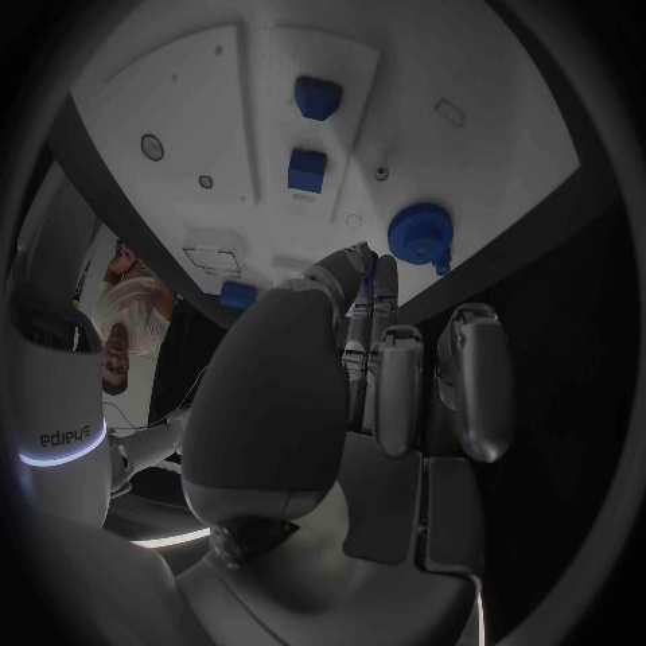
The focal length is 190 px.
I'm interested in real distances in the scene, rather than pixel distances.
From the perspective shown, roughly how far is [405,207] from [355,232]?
0.05m

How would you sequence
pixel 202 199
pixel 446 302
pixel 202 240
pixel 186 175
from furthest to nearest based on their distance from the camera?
pixel 446 302 > pixel 202 240 > pixel 202 199 > pixel 186 175

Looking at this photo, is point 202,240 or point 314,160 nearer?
point 314,160

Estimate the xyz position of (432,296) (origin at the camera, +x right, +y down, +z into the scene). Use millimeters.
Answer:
(162, -34, 255)

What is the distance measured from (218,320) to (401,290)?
1.863 feet

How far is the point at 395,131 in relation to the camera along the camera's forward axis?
82mm

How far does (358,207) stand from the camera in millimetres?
139

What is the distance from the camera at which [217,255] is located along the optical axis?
18.1 cm

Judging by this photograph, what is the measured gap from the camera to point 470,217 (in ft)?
0.39

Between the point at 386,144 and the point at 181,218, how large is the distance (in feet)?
0.68

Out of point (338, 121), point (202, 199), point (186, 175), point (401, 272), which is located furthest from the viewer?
point (401, 272)

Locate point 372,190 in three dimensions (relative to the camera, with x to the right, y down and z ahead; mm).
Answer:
(34, -81, 122)

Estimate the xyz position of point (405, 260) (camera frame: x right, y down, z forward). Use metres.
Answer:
(0.075, -0.049, 0.163)

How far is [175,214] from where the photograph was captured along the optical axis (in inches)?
5.74

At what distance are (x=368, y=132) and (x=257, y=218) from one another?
0.381ft

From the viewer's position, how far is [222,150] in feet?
0.29

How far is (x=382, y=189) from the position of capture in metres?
0.12

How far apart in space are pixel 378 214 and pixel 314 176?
7.1 cm

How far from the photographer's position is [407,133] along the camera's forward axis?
81mm

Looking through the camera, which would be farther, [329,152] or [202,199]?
[202,199]

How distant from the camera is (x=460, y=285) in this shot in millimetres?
215

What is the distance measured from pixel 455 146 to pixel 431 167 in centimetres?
2.1
